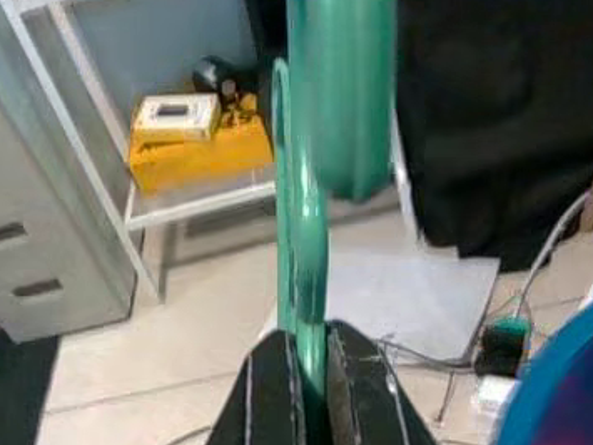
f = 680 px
**What's the range from the camera to the surface at [147, 240]? (Unit: metres)**
1.47 meters

**What is the depth value of the surface at [99, 327]? (Unit: metres)**
1.31 meters

**From the camera, how far is the surface at [243, 109]? (Unit: metres)**
1.23 meters

**The surface at [426, 204] — depth? (Unit: metres)**
1.15 meters

**Less than 3 meters from the camera: is that where the surface at [69, 330] is? Reply YES or NO.**
YES

**Is the surface at [527, 293] less than 2 meters out from the lens? Reply YES or NO.**
YES

